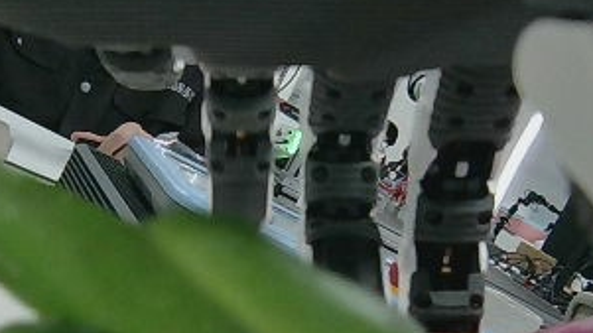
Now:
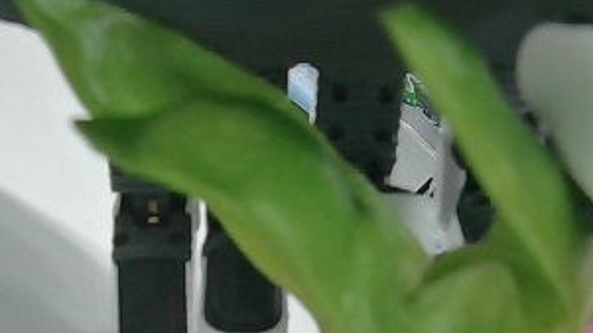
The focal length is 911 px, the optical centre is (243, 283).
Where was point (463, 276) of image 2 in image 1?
moved
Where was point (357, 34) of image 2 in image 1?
on the gripper
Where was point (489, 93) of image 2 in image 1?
moved
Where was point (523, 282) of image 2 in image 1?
moved
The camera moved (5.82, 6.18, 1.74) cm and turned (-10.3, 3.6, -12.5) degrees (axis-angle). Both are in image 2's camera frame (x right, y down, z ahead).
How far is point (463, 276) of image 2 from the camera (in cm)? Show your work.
Match in image 1: it moved, so can't triangulate
Depth by eye ~ 12.3 cm
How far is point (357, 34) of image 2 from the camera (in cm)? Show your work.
Match in image 1: it moves with the camera, so can't triangulate
Depth by eye ~ 10.6 cm
